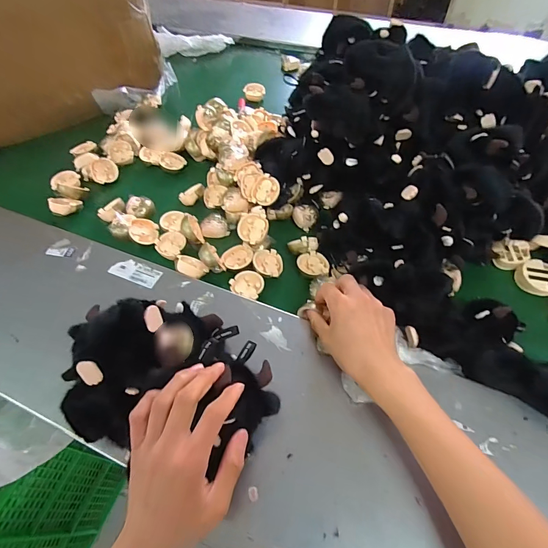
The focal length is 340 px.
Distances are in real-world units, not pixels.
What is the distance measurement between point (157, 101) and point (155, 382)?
29.01 inches

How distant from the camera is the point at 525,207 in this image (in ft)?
1.47

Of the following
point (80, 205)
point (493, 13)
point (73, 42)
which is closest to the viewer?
point (80, 205)

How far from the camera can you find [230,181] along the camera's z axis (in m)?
0.61

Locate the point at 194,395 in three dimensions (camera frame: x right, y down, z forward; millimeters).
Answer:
(-71, 109, 304)

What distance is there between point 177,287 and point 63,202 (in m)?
0.28

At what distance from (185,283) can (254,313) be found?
11.5cm

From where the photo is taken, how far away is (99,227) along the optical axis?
588 mm

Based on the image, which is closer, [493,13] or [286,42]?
[286,42]

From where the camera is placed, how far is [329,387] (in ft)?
1.32

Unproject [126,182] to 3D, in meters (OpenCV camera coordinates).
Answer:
(-0.286, -0.177, 0.660)

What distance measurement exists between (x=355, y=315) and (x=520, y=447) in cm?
22.3

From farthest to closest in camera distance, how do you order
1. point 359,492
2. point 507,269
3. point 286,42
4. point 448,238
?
point 286,42 > point 507,269 > point 448,238 > point 359,492

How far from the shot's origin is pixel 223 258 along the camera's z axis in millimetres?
541

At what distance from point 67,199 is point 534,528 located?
73.9 centimetres

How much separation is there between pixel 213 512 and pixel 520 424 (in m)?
0.33

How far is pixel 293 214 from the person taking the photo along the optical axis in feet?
1.96

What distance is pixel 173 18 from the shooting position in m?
1.12

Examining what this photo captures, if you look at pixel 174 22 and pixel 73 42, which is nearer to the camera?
pixel 73 42

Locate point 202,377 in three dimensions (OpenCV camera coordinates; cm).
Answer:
(-6.7, 9.8, 32.0)

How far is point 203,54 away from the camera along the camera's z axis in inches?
38.78

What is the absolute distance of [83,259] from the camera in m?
0.53

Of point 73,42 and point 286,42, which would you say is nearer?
point 73,42
